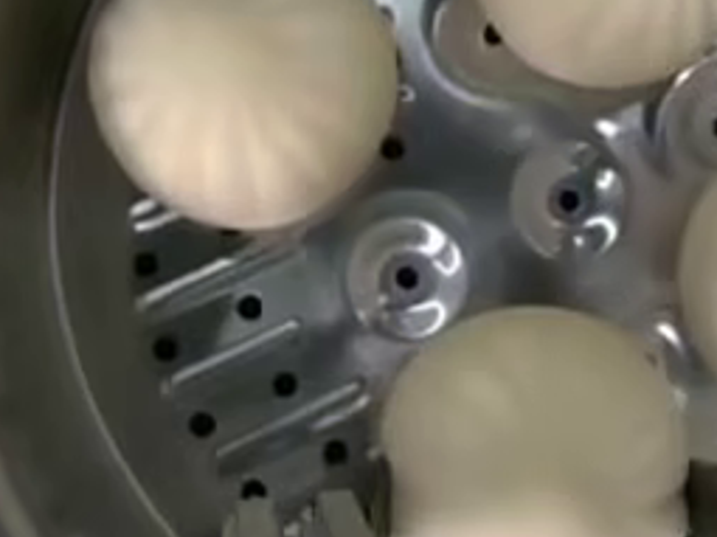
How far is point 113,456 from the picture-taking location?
256mm

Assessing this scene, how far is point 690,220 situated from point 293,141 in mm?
110

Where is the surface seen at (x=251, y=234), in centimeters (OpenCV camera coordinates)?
(-2.9, -0.9, 26.4)

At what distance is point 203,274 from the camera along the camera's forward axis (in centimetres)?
26.5

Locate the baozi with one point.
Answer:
(530, 411)

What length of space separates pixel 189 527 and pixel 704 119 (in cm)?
18.4

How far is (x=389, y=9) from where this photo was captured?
0.861 feet

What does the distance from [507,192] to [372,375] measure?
6.4 cm

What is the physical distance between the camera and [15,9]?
22.7 cm

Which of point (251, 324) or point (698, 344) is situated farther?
point (251, 324)

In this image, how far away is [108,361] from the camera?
0.261 m

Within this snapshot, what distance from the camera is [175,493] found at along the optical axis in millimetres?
262

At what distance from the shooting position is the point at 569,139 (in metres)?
0.258

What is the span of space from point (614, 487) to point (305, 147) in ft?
0.358

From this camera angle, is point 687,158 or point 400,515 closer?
point 400,515

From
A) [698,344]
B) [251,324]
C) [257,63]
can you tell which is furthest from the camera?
[251,324]

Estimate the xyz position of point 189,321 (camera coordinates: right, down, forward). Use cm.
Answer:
(-4.5, 1.5, 26.5)

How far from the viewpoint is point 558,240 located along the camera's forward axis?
258 mm
